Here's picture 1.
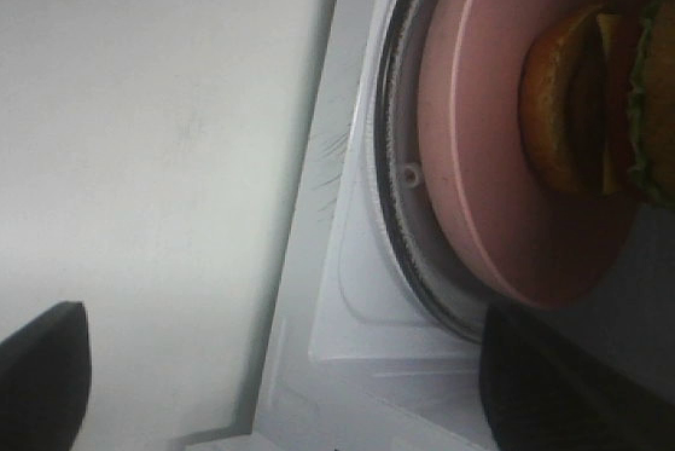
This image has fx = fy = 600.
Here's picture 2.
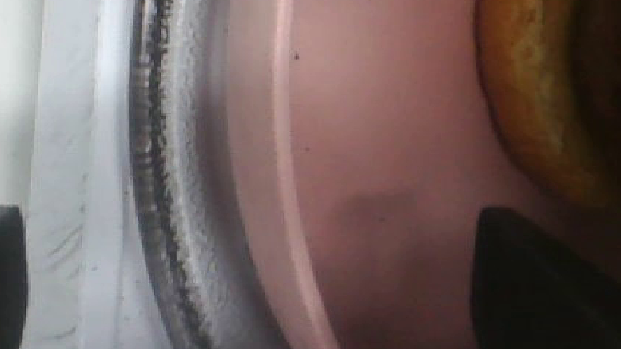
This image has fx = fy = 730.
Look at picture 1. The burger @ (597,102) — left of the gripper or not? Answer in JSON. {"estimate": false}
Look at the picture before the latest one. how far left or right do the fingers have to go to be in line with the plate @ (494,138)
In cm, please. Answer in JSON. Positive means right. {"right_cm": 11.2}
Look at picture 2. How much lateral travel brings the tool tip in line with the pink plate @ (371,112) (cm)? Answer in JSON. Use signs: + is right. {"right_cm": 2.9}
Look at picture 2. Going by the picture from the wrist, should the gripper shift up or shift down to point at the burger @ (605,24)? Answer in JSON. {"estimate": "up"}
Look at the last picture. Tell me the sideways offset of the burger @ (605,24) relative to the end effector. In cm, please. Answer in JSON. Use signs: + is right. {"right_cm": 9.0}
